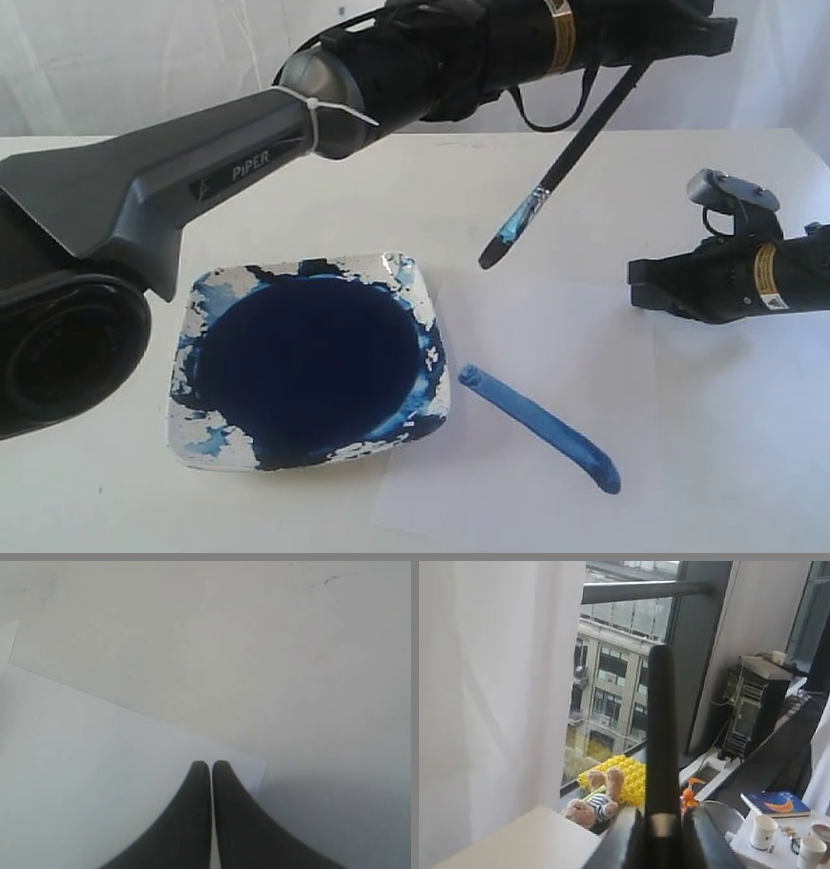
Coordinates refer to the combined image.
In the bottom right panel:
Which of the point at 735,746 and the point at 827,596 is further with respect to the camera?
the point at 827,596

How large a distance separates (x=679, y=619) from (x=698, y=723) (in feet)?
1.643

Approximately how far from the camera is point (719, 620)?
2.004 metres

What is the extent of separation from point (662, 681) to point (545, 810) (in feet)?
1.709

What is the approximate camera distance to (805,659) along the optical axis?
3.578 metres

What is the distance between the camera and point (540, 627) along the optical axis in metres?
0.595

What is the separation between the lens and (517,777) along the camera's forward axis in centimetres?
65.5

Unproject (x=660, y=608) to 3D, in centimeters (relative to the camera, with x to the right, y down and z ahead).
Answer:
(17.1, -50.4, 220.8)

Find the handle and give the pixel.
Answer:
(660, 748)

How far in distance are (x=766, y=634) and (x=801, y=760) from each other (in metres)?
0.719

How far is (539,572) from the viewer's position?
56.6cm

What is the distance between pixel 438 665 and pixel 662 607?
1758 millimetres

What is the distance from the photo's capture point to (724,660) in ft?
7.117

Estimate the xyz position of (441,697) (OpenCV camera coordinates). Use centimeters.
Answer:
(-19.5, -1.9, 52.3)

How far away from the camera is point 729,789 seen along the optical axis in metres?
2.020

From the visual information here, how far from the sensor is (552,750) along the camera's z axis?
0.692 m

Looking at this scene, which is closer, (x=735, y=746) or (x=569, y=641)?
(x=569, y=641)

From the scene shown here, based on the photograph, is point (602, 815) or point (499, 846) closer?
point (499, 846)
